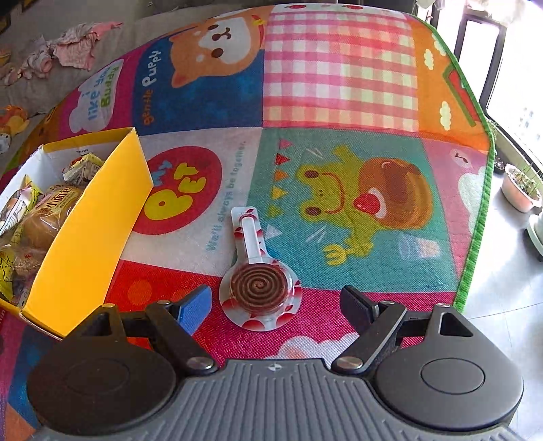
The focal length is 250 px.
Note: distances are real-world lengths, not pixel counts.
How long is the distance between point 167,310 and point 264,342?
9.3 cm

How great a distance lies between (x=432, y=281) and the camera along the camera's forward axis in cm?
18.2

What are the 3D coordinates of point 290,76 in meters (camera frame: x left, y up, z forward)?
(-0.018, 0.188, 0.273)

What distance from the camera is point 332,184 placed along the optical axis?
9.74 inches

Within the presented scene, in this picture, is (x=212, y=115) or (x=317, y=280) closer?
(x=317, y=280)

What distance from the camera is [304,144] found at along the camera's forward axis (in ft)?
0.925

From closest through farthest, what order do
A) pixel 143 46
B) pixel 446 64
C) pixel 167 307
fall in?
pixel 167 307 → pixel 446 64 → pixel 143 46

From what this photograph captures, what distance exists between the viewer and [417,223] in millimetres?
215

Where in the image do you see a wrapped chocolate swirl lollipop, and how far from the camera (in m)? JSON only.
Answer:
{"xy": [260, 285], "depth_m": 0.173}

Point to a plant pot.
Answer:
(518, 192)

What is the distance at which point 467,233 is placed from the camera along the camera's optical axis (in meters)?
0.203

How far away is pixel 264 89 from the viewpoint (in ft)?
0.925

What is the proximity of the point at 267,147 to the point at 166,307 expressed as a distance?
23.2cm

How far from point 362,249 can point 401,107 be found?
0.680ft

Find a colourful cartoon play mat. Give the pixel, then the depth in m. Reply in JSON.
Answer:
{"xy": [339, 102], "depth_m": 0.282}

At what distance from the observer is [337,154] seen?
26.9 cm

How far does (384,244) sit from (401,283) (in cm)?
3.8

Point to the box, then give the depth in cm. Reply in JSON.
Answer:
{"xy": [92, 217], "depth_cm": 15.6}

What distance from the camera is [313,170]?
10.22 inches

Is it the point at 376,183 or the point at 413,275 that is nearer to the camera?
the point at 413,275

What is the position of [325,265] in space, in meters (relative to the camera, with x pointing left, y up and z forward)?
(-0.039, -0.029, 0.196)
